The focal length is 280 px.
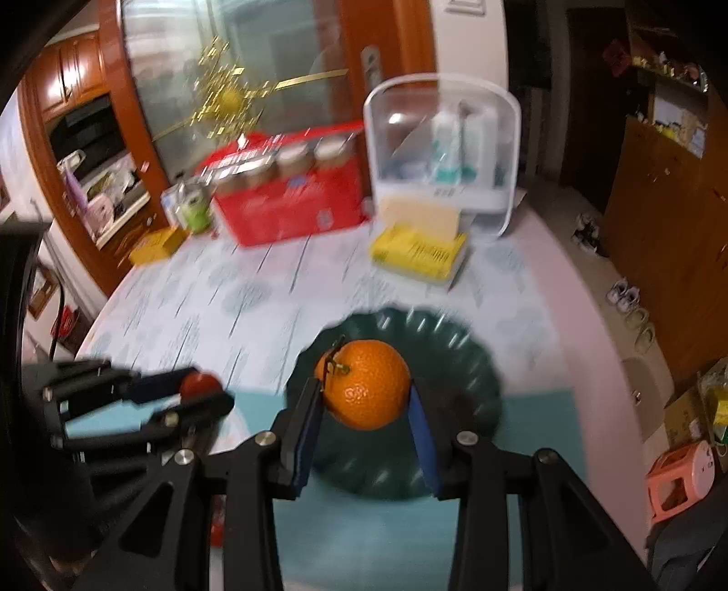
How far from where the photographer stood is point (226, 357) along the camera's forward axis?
1.222ft

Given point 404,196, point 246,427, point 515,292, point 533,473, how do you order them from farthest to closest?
point 404,196 > point 515,292 > point 246,427 > point 533,473

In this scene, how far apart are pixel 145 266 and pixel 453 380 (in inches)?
32.83

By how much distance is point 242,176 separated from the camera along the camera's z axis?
0.430m

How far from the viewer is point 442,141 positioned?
1.273ft

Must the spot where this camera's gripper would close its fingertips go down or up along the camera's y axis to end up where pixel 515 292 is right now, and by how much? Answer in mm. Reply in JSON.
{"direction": "up", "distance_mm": 69}

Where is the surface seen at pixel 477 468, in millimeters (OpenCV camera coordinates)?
(31, 42, 63)

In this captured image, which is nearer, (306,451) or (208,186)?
(306,451)

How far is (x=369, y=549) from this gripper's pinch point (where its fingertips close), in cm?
20.3

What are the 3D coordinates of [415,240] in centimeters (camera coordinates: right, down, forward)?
(7.5, -10.6, 39.6)

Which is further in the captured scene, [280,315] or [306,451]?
[280,315]

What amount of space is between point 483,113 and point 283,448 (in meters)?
0.474

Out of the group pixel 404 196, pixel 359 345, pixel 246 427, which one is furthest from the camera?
pixel 404 196

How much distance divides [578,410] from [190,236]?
935mm

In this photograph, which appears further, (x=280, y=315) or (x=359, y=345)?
(x=280, y=315)

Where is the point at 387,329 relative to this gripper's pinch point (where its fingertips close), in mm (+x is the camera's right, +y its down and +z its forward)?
(28, -15, 224)

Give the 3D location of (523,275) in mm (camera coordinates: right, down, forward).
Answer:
(264, -63, 407)

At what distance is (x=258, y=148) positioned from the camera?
15.97 inches

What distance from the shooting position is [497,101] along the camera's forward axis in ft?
1.034

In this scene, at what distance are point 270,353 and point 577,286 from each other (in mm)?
506

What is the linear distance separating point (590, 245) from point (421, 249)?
1879 mm

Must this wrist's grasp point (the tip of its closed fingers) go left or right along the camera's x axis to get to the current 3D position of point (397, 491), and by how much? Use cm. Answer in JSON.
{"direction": "right", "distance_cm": 2.9}

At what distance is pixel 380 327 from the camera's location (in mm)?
356

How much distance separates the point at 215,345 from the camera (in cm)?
38.9

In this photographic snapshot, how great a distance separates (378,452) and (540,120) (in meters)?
3.173

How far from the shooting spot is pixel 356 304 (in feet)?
1.345

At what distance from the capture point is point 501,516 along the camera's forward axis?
0.150 feet
